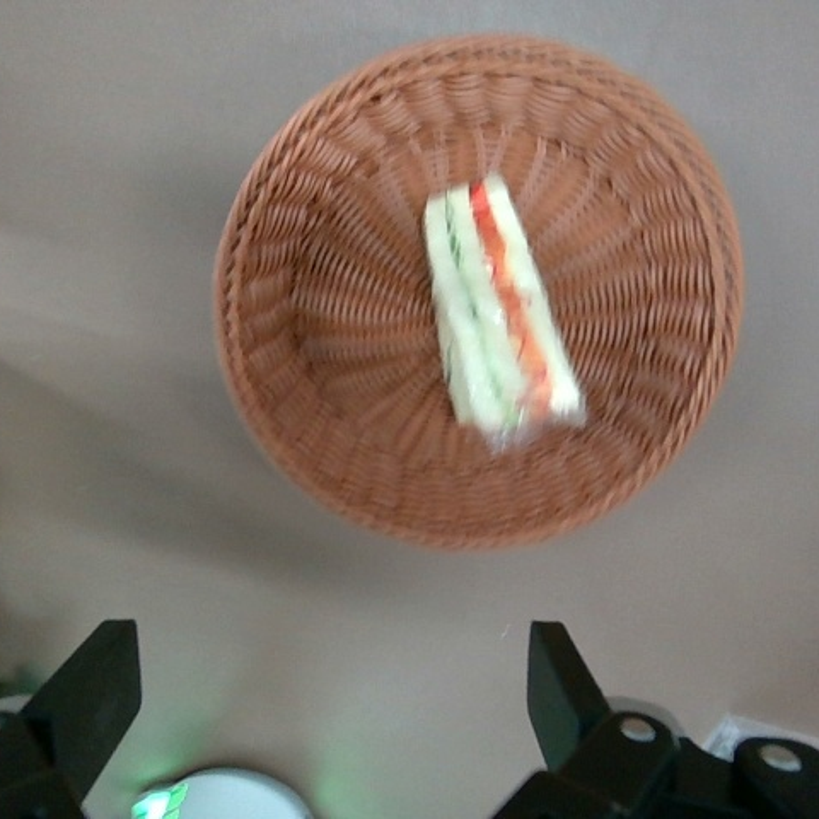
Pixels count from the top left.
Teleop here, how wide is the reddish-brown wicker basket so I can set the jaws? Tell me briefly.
288 mm wide.
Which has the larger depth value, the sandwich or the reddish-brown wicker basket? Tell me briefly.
The reddish-brown wicker basket, I'd say.
